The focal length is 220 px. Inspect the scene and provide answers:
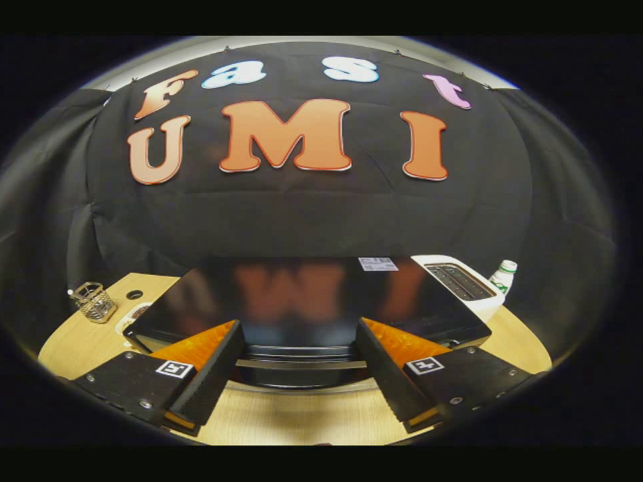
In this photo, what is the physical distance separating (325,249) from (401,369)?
678 millimetres

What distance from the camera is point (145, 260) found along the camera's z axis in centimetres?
76.9

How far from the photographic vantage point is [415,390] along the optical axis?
6.3 cm

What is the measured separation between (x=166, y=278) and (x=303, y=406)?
2.137ft

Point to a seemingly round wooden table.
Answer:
(293, 418)

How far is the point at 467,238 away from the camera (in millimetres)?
765

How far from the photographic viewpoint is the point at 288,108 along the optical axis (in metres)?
0.58

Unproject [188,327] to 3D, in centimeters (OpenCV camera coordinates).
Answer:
(-12.9, 9.7, 17.0)

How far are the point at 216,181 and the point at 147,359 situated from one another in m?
0.72

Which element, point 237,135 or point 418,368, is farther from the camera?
point 237,135

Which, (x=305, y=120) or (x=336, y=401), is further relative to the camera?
(x=305, y=120)

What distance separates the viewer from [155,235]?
2.387 feet

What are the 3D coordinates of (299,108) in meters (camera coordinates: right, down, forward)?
(-0.058, -0.492, 0.580)

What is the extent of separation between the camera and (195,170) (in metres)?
0.64

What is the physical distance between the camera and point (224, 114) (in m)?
0.57

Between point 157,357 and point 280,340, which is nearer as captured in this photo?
point 157,357

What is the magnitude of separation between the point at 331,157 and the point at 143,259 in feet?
3.12

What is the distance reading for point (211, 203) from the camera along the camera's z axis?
2.251 ft
